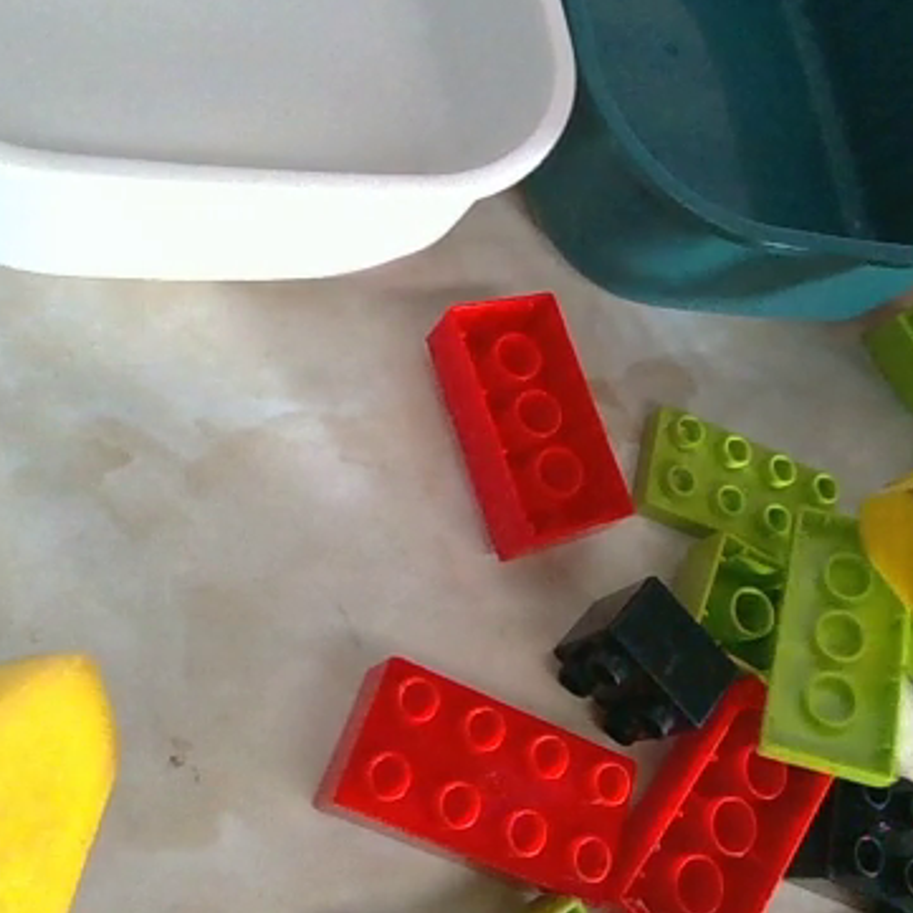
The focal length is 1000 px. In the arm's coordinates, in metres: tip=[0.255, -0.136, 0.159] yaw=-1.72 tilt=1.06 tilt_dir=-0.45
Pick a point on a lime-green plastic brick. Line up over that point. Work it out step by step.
Lime-green plastic brick: at (840, 631)
Where the gripper would land: (263, 822)
Offset right in the image: about 0.124 m
Offset up in the image: about 0.047 m
Image right, in the arm's axes = (cos(yaw), sin(yaw)) = (cos(-1.72), sin(-1.72)) = (-0.149, -0.989)
Image up, in the arm's axes = (-sin(yaw), cos(yaw)) = (0.989, -0.149)
Move = offset right * image right + offset up * image up = 0.124 * (-0.149, -0.989) + 0.047 * (0.989, -0.149) = (0.028, -0.130) m
Goal = tip + move = (0.255, -0.136) + (0.028, -0.130) = (0.283, -0.266) m
Distance to move = sqrt(0.028^2 + (-0.130)^2) = 0.133 m
Lined up already (within 0.02 m)? 0.133 >= 0.02, so no
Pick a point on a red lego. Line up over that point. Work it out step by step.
Red lego: at (547, 481)
Where the gripper would land: (263, 822)
Offset right in the image: about 0.053 m
Offset up in the image: about 0.080 m
Image right, in the arm's axes = (cos(yaw), sin(yaw)) = (cos(-1.72), sin(-1.72)) = (-0.149, -0.989)
Image up, in the arm's axes = (-sin(yaw), cos(yaw)) = (0.989, -0.149)
Move = offset right * image right + offset up * image up = 0.053 * (-0.149, -0.989) + 0.080 * (0.989, -0.149) = (0.071, -0.064) m
Goal = tip + move = (0.255, -0.136) + (0.071, -0.064) = (0.326, -0.200) m
Distance to move = sqrt(0.071^2 + (-0.064)^2) = 0.096 m
Lined up already (within 0.02 m)? 0.096 >= 0.02, so no
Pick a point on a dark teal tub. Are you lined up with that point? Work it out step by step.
Dark teal tub: at (790, 145)
Where the gripper would land: (263, 822)
Offset right in the image: about 0.151 m
Offset up in the image: about 0.238 m
Image right, in the arm's axes = (cos(yaw), sin(yaw)) = (cos(-1.72), sin(-1.72)) = (-0.149, -0.989)
Image up, in the arm's axes = (-sin(yaw), cos(yaw)) = (0.989, -0.149)
Move = offset right * image right + offset up * image up = 0.151 * (-0.149, -0.989) + 0.238 * (0.989, -0.149) = (0.213, -0.185) m
Goal = tip + move = (0.255, -0.136) + (0.213, -0.185) = (0.468, -0.321) m
Distance to move = sqrt(0.213^2 + (-0.185)^2) = 0.282 m
Lined up (within 0.02 m)? 0.282 >= 0.02, so no
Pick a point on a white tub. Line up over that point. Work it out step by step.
White tub: at (165, 6)
Where the gripper would land: (263, 822)
Offset right in the image: about -0.064 m
Offset up in the image: about 0.204 m
Image right, in the arm's axes = (cos(yaw), sin(yaw)) = (cos(-1.72), sin(-1.72)) = (-0.149, -0.989)
Image up, in the arm's axes = (-sin(yaw), cos(yaw)) = (0.989, -0.149)
Move = offset right * image right + offset up * image up = -0.064 * (-0.149, -0.989) + 0.204 * (0.989, -0.149) = (0.211, 0.033) m
Goal = tip + move = (0.255, -0.136) + (0.211, 0.033) = (0.466, -0.103) m
Distance to move = sqrt(0.211^2 + 0.033^2) = 0.214 m
Lined up already (within 0.02 m)? 0.214 >= 0.02, so no
